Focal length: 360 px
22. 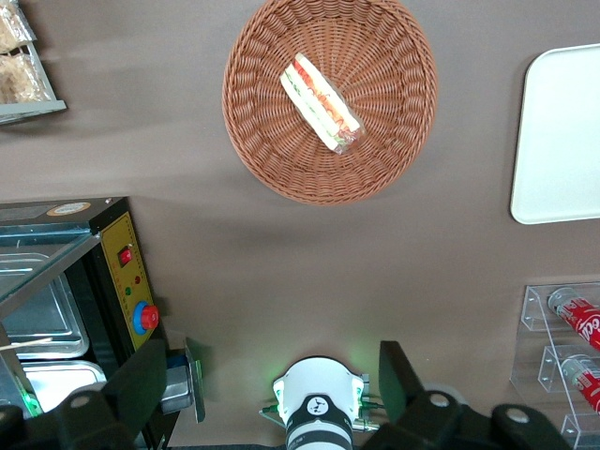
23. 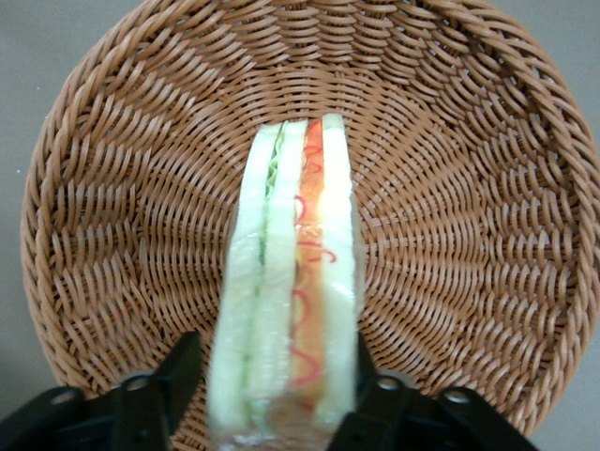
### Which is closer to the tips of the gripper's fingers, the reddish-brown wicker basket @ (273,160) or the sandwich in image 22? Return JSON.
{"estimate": "sandwich"}

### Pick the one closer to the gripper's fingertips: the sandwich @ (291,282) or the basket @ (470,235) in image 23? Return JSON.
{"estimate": "sandwich"}

